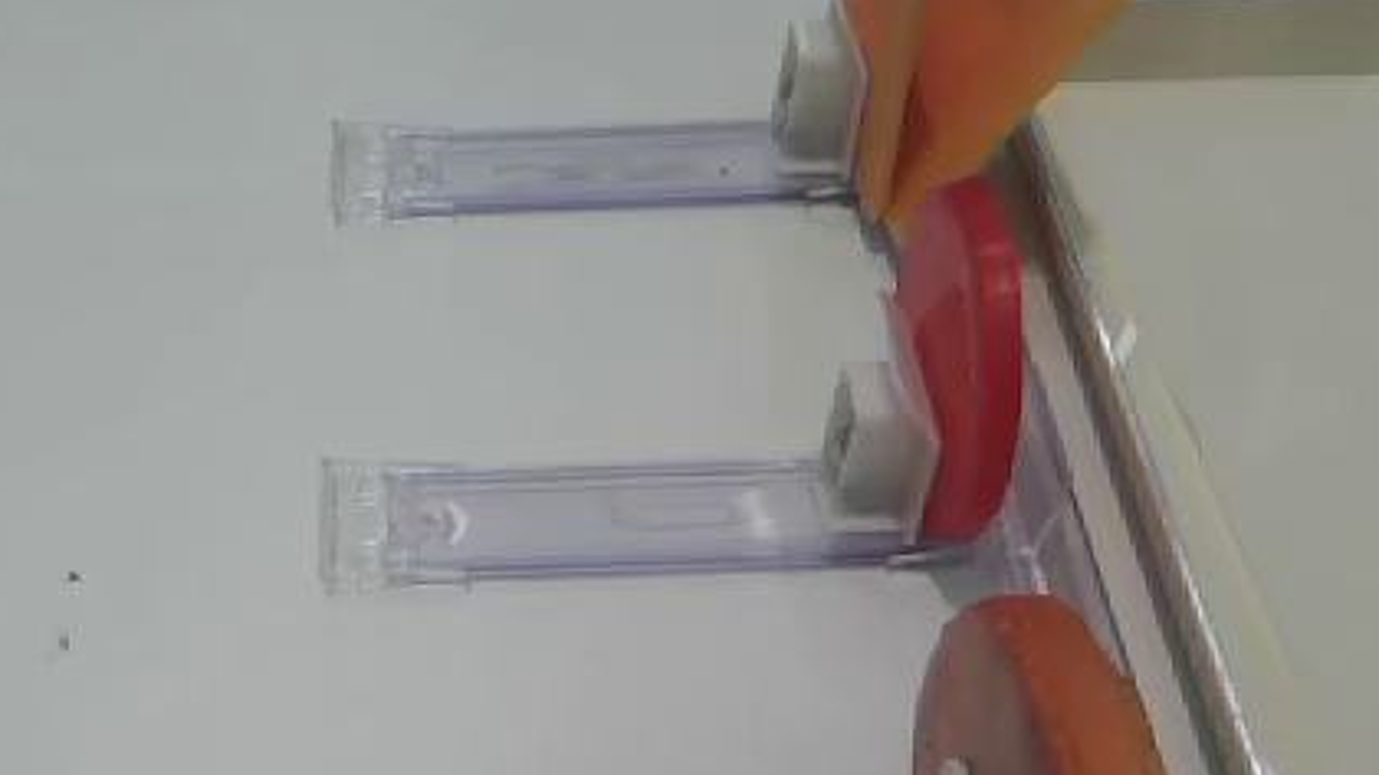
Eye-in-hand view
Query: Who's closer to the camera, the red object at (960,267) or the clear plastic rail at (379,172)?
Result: red object
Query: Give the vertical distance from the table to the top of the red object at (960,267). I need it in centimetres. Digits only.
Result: 8.1
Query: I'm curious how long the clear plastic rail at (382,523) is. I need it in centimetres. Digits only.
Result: 14.6
